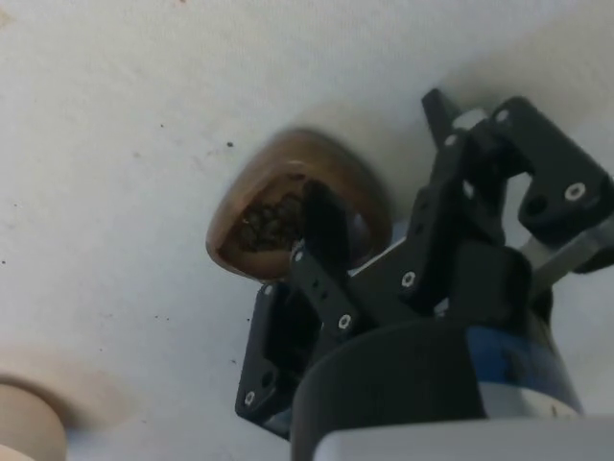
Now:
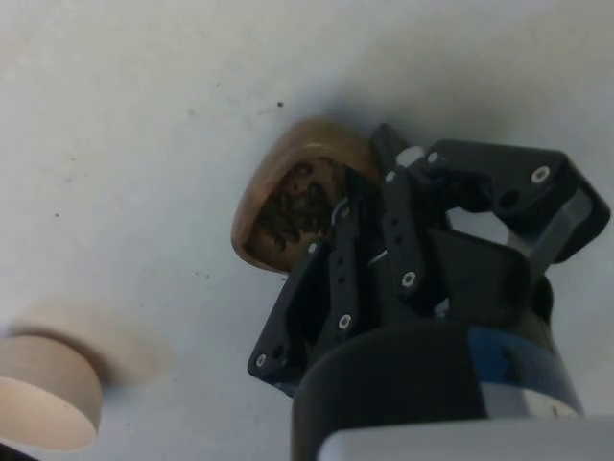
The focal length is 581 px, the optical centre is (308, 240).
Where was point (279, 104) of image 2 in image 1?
[229, 144]
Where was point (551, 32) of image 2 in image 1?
[510, 63]
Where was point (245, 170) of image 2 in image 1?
[199, 211]
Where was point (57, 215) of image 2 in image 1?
[4, 262]
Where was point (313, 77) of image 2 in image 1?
[262, 115]
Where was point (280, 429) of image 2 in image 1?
out of view
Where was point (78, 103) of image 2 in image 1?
[14, 148]
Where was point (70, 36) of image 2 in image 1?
out of view
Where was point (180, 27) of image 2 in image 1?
[116, 68]
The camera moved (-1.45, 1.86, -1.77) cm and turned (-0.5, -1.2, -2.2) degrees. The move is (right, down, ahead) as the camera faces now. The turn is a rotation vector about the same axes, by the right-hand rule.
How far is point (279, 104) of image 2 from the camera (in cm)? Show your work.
In image 1: (229, 144)
Lens distortion: small
With the camera's turn undone = (229, 144) rotated by (0.5, 1.2, 2.2) degrees = (245, 136)
Disparity in x = 245 - 279 = -34 px
Pixels from centre = 245 - 308 = -63 px
Depth = (focal length * move right - pixels from centre * move ahead) / disparity = (581 * (-1.45) - (-63) * (-1.77)) / (-34) = (-842.45 - 111.51) / (-34) = -953.96 / (-34) = 28.1 cm
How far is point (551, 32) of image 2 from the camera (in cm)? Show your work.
In image 1: (510, 63)
Lens distortion: small
With the camera's turn undone = (510, 63) rotated by (0.5, 1.2, 2.2) degrees = (531, 64)
Disparity in y = 64 - 32 = 32 px
Pixels from centre = 64 - 240 = -176 px
Depth = (focal length * move down - pixels from centre * move ahead) / disparity = (581 * 1.86 - (-176) * (-1.77)) / 32 = (1080.66 - 311.52) / 32 = 769.14 / 32 = 24.0 cm
